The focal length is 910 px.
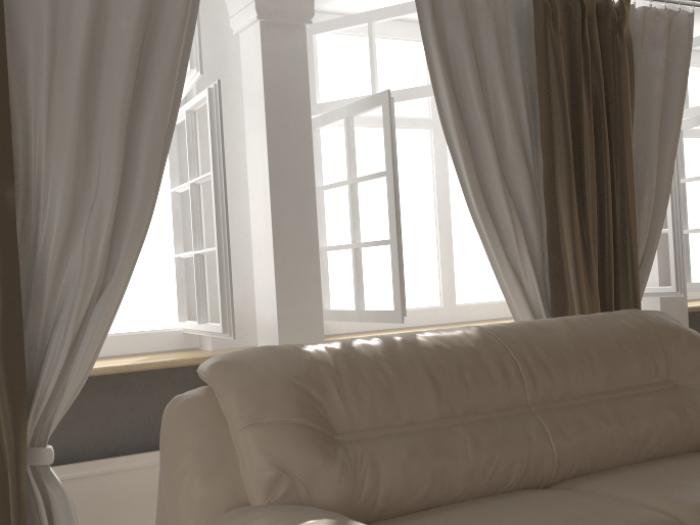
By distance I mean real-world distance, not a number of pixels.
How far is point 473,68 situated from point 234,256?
1243mm

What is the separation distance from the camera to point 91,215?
2.80 meters

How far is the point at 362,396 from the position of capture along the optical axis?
240cm

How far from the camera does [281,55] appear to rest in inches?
140

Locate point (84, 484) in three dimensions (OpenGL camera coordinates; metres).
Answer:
(-0.99, -0.83, -3.36)

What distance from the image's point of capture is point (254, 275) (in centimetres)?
367

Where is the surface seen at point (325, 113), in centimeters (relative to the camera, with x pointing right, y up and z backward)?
(-11, 65, -398)

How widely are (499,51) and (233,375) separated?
1916 millimetres

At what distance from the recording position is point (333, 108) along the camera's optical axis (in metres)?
4.06

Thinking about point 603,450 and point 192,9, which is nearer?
point 603,450

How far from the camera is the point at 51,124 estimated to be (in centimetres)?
276

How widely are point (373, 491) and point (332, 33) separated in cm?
257

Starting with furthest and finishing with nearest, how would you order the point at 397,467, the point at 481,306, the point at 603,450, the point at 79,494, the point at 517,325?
the point at 481,306
the point at 79,494
the point at 517,325
the point at 603,450
the point at 397,467

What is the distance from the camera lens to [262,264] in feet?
11.8

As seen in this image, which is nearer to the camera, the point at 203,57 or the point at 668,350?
the point at 668,350

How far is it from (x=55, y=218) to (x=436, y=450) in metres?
1.34

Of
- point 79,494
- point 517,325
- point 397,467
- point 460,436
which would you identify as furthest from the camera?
point 79,494

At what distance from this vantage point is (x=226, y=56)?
3832 millimetres

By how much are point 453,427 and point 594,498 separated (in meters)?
0.41

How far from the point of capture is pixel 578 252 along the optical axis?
3.60 metres

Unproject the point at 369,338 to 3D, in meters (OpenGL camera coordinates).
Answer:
(0.06, -0.22, -2.64)

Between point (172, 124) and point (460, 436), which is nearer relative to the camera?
point (460, 436)

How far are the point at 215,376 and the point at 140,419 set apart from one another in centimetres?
133
